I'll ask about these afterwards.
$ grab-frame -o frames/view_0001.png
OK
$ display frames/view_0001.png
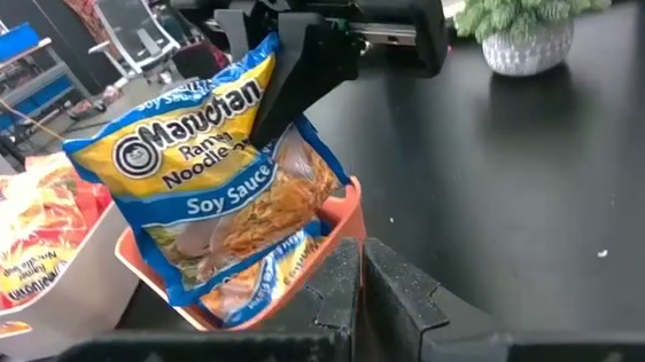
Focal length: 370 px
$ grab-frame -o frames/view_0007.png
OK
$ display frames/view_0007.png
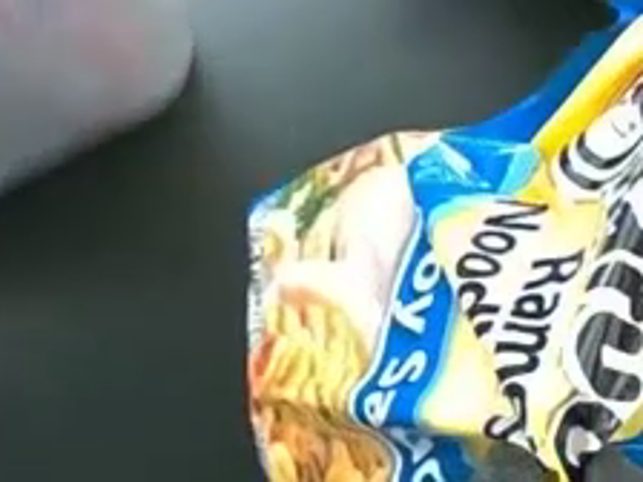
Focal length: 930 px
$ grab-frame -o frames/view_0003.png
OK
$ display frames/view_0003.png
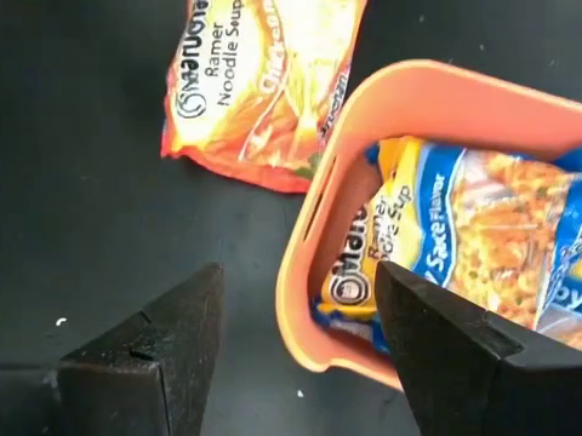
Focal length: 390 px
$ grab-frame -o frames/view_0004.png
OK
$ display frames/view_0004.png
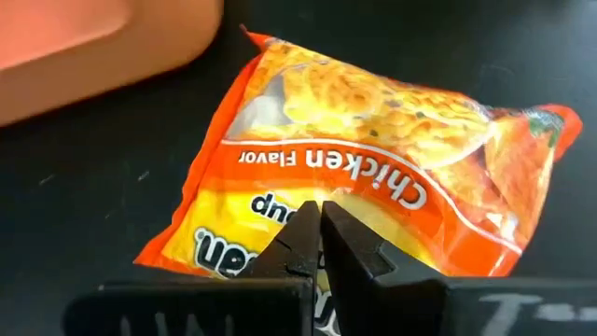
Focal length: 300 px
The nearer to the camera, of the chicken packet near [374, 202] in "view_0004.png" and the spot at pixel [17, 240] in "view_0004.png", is the chicken packet near [374, 202] in "view_0004.png".
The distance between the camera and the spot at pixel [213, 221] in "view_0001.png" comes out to nine inches.
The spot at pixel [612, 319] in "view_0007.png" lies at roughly four inches from the camera.
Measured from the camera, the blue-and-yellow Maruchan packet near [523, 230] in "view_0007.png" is five inches away.
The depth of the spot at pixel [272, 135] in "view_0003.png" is nine inches.
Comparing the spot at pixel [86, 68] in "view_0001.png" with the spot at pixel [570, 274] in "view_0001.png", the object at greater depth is the spot at pixel [86, 68] in "view_0001.png".
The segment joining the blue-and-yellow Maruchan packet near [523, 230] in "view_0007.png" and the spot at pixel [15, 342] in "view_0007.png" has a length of seven inches.
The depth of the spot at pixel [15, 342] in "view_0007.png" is ten inches.
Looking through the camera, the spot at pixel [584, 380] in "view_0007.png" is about four inches away.
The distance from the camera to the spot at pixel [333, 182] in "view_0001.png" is ten inches.
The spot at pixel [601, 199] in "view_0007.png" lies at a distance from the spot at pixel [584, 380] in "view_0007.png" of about one inch.
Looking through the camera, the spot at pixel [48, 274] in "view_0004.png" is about six inches away.
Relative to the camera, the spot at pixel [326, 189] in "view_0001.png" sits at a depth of ten inches.
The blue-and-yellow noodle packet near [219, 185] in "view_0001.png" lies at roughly eight inches from the camera.
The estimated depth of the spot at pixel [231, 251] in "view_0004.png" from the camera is four inches.
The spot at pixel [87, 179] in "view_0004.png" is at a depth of six inches.
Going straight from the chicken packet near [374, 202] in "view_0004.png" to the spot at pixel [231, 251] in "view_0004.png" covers two inches.
